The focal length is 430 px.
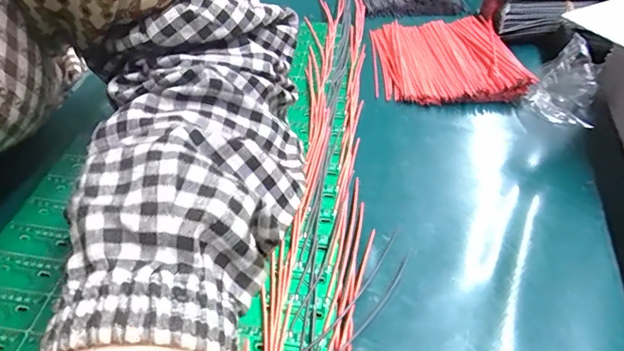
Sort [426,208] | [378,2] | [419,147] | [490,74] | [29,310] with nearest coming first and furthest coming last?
1. [29,310]
2. [426,208]
3. [419,147]
4. [490,74]
5. [378,2]

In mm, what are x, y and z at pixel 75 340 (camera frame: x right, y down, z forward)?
(-74, 51, 130)

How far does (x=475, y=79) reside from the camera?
0.358 m

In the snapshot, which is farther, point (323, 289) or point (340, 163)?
point (340, 163)

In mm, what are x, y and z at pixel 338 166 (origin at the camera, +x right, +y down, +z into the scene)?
(17, -5, 288)

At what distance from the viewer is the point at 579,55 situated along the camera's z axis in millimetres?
347

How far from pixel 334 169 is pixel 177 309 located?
0.530ft

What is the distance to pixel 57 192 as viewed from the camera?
0.261 meters

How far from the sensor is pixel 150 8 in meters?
0.219

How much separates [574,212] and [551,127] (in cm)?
8.6

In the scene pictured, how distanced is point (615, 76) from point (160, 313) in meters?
0.358

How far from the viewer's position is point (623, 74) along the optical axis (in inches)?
12.94

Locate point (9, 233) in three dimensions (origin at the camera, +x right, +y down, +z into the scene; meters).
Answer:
(-0.174, 0.034, 0.237)

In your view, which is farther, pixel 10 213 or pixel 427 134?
pixel 427 134

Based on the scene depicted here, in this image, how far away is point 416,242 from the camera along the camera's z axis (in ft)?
0.826

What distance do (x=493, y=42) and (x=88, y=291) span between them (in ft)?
1.225

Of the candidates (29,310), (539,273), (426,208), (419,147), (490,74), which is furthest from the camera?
(490,74)

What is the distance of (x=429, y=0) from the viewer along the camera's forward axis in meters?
0.454

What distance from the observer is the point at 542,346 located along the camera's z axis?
0.683 ft

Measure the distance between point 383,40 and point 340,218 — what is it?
22.5cm

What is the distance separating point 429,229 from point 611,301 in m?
0.091

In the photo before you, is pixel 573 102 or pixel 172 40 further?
pixel 573 102

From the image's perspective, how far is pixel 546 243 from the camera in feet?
0.828
